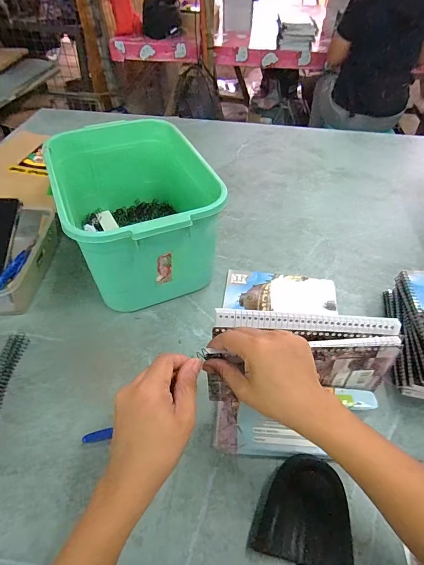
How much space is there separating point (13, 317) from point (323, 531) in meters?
0.560

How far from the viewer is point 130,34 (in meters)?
1.949

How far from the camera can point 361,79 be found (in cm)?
158.0

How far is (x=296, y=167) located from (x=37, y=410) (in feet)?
2.735

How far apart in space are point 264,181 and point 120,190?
14.64 inches

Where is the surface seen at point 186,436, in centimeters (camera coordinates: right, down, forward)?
(-2.0, 12.4, 26.9)

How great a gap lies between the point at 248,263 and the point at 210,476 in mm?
389

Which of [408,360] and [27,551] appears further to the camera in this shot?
[408,360]

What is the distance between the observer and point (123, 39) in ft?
6.325

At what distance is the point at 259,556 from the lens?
0.363m

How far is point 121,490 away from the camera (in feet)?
0.804

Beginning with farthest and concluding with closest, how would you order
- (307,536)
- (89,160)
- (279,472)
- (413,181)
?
(413,181) > (89,160) > (279,472) > (307,536)

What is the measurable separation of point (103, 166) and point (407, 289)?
61.2 cm

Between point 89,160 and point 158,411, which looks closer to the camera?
point 158,411

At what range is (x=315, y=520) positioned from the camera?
1.202 feet

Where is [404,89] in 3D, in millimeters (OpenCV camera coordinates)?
(908, -908, 1598)

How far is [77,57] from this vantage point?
214.8 cm

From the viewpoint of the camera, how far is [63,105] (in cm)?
224.2

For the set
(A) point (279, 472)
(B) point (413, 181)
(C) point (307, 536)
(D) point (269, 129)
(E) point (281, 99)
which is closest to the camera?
(C) point (307, 536)

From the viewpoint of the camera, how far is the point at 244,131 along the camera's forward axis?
112.4 centimetres

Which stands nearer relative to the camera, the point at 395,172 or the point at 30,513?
the point at 30,513

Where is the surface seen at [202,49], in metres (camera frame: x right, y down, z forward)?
(-0.048, -1.227, 1.826)

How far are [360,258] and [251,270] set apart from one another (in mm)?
233
